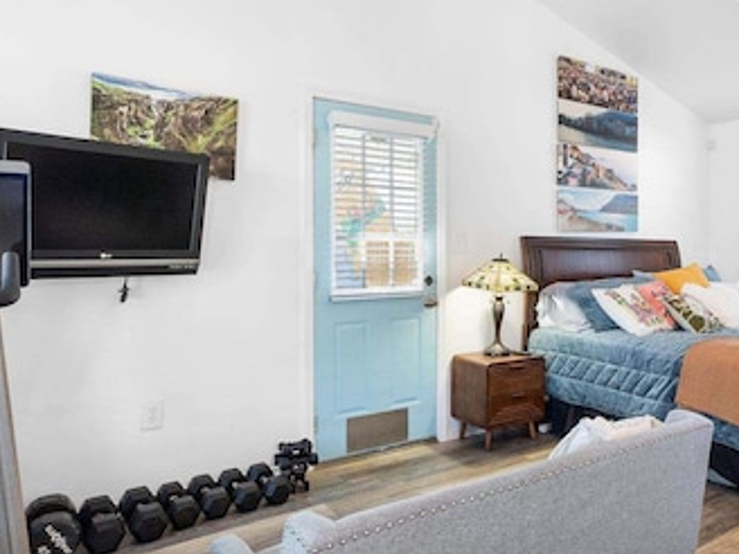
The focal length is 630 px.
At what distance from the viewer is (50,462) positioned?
3084 millimetres

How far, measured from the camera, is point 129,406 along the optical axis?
320cm

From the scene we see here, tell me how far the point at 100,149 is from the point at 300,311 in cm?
127

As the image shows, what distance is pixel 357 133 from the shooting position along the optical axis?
12.0 feet

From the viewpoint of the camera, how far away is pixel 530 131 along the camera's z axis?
14.0 feet

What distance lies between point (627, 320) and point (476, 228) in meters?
1.14

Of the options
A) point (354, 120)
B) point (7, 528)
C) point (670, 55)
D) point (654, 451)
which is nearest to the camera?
point (654, 451)

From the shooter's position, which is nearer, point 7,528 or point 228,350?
point 7,528

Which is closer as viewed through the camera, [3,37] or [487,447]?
[3,37]

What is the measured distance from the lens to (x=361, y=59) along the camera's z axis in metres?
3.66

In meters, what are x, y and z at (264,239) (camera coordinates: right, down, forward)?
(-0.51, -0.20, 3.46)

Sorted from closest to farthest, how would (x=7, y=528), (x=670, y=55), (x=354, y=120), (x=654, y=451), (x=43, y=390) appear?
(x=654, y=451) < (x=7, y=528) < (x=43, y=390) < (x=354, y=120) < (x=670, y=55)

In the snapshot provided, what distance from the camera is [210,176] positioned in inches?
129

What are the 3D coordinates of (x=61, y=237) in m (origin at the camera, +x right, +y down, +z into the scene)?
(-1.18, -0.17, 2.78)

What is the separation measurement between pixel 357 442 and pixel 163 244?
158 centimetres

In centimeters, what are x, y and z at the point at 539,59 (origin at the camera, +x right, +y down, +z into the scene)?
(123, -156, 428)

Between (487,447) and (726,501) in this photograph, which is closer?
(726,501)

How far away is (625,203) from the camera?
4.68 metres

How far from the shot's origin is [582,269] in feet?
14.4

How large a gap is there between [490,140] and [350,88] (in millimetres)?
1043

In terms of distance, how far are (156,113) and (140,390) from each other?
129cm

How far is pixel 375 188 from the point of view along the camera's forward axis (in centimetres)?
372

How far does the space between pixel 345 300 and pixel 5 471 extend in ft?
5.55
